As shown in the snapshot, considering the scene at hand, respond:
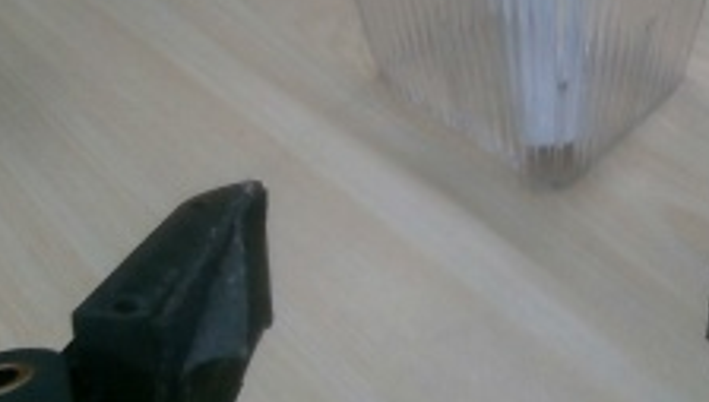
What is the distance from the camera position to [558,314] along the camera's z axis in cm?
20.5

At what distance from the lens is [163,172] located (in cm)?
27.3

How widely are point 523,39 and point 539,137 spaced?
4.1 cm

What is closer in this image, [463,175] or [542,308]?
[542,308]

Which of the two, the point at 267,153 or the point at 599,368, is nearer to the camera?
the point at 599,368

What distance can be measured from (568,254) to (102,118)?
0.654 ft

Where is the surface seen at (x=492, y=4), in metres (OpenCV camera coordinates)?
(0.038, -0.054, 0.186)

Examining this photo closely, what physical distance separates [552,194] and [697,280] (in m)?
0.055

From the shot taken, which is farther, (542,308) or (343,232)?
(343,232)

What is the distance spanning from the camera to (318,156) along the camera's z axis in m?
0.263

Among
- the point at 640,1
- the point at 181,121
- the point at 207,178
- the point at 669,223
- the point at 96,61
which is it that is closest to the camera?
the point at 640,1

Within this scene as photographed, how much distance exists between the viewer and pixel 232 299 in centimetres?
8.5

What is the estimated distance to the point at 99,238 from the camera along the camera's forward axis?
0.259 m

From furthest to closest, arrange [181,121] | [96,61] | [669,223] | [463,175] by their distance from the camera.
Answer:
1. [96,61]
2. [181,121]
3. [463,175]
4. [669,223]

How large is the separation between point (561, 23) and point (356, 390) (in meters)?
0.119

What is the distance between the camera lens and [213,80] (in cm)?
30.1

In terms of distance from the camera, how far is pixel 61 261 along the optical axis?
0.256 metres

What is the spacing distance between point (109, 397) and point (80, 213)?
213 millimetres

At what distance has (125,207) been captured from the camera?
10.48 inches

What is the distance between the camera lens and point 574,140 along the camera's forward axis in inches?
8.39

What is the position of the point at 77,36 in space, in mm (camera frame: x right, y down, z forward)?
(-131, -79, 340)

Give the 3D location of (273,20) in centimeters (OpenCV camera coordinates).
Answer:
(-3.6, -8.3, 32.0)
